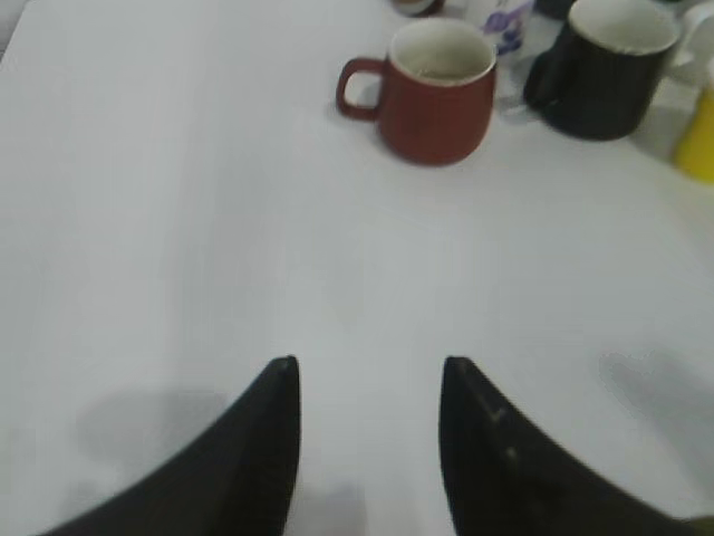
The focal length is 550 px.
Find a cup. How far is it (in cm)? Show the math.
Position in the image: (422, 125)
Edge pixels: (387, 55), (487, 128)
Apparent size = sqrt((487 - 387)**2 + (128 - 55)**2) = 124 px
Physical size ~ 9.4 cm
Distance = focal length * physical size / apparent size = 550 * 9.4 / 124 = 41.7 cm
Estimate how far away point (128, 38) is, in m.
0.533
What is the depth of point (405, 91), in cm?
38.7
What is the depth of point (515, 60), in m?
0.510
